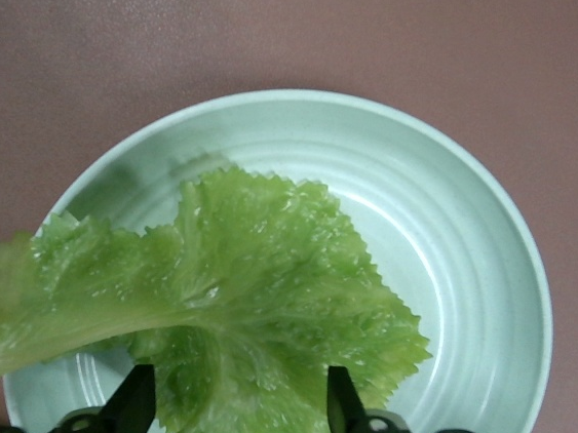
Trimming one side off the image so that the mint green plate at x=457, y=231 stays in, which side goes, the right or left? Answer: Left
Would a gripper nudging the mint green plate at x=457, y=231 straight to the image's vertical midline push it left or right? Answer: Left
